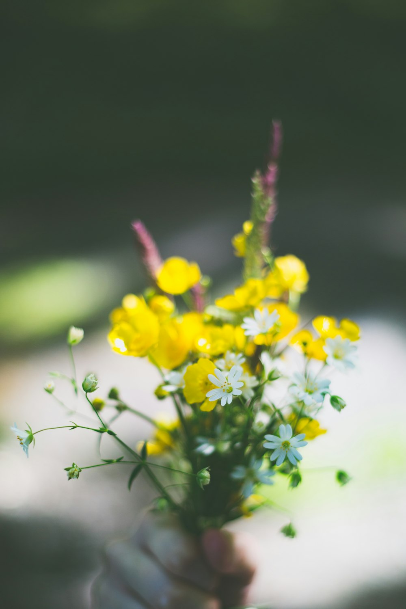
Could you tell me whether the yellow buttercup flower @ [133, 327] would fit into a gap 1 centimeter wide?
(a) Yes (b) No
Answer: b
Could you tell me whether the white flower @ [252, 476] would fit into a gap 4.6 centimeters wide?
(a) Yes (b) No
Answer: a
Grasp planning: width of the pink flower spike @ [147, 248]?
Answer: 0.7 centimeters
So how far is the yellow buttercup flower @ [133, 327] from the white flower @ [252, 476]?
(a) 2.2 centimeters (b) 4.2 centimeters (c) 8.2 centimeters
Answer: c
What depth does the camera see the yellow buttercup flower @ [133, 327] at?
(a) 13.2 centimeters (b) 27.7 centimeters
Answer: b
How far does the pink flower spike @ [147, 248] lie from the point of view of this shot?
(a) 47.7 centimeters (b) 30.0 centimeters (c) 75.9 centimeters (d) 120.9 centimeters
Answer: b
